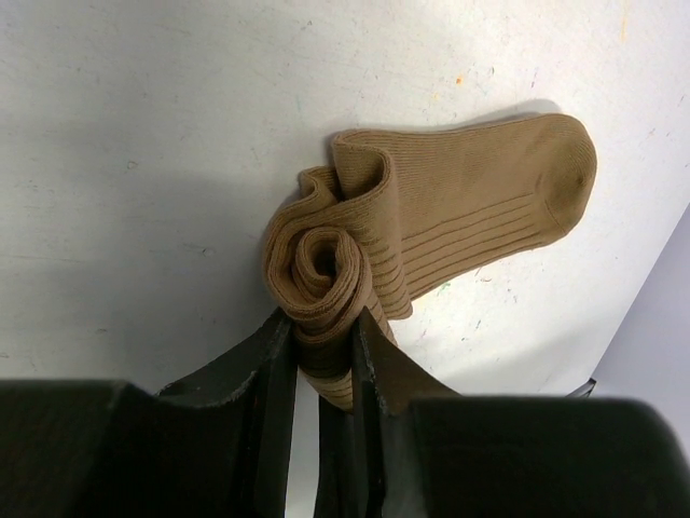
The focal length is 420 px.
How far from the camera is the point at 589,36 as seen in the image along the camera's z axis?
21.4 centimetres

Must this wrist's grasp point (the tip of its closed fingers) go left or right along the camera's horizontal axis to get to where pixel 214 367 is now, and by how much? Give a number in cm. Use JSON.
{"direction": "left", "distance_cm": 2.1}

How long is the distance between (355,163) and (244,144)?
3.7 cm

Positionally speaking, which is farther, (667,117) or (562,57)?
(667,117)

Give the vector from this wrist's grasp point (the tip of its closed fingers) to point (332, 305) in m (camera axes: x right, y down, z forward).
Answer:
(0.003, -0.004, -0.018)

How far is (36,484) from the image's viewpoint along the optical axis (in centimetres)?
3.0

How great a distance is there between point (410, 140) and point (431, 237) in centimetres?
4.9

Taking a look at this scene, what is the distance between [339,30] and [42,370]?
0.419 ft

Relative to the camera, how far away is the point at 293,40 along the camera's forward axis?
117 mm

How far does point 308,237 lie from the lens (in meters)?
0.137

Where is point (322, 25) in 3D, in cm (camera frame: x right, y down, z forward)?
(-0.6, -6.8, 12.1)

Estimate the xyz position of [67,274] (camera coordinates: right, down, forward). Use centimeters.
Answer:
(-7.1, 0.3, 10.7)

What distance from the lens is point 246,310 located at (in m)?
0.150

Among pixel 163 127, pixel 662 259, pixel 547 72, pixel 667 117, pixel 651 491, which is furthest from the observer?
pixel 662 259

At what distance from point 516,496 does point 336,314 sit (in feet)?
0.342

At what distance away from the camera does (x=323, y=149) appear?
141 millimetres

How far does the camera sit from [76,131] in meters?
0.094

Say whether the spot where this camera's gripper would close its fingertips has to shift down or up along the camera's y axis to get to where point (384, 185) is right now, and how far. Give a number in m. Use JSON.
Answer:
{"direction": "up", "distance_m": 0.043}

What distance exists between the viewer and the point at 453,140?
6.81 inches

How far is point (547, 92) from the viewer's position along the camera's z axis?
212 millimetres

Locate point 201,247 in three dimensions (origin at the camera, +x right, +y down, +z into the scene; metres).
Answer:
(-0.043, -0.004, 0.128)

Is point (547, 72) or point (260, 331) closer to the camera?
point (260, 331)

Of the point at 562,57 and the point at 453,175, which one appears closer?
the point at 453,175

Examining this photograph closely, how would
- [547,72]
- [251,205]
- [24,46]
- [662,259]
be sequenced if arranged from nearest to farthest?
1. [24,46]
2. [251,205]
3. [547,72]
4. [662,259]

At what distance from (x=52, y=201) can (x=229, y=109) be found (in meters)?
0.049

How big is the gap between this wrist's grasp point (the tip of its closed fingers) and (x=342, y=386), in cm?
2.8

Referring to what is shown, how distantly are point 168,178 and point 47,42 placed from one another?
0.124 ft
